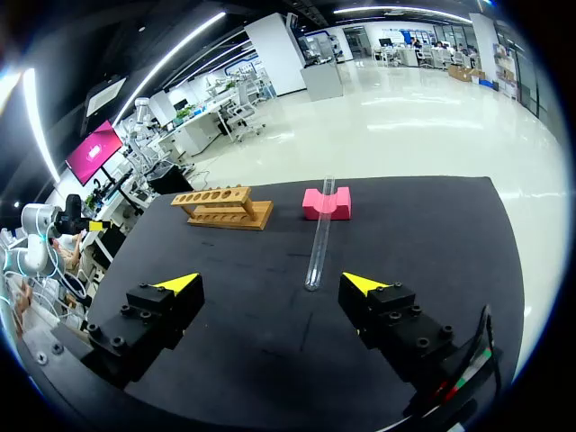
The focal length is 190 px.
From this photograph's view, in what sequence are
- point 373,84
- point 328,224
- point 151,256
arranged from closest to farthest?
point 328,224
point 151,256
point 373,84

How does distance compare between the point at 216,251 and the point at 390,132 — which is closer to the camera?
the point at 216,251

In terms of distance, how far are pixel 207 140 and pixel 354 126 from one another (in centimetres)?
309.3

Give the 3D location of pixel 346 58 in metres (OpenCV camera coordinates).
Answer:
(2.221, -4.751, 4.271)

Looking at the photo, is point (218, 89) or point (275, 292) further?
point (218, 89)

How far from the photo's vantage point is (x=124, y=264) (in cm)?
48.5

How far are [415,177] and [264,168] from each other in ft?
6.448

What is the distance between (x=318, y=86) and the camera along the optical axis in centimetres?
306.3

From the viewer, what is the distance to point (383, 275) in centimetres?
22.2

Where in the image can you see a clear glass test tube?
(317, 238)

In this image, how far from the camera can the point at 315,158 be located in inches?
76.67

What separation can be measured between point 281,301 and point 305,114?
10.808 feet

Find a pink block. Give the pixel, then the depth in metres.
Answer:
(341, 206), 0.294 metres

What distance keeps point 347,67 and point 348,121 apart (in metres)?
3.735

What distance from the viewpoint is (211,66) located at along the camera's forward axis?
191.74 inches

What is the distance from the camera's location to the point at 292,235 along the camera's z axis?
333 mm

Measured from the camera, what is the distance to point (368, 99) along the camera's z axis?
2614 millimetres

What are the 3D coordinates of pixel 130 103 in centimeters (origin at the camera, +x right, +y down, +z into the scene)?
(-462.2, -337.9, 394.5)

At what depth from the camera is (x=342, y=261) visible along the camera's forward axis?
0.263m
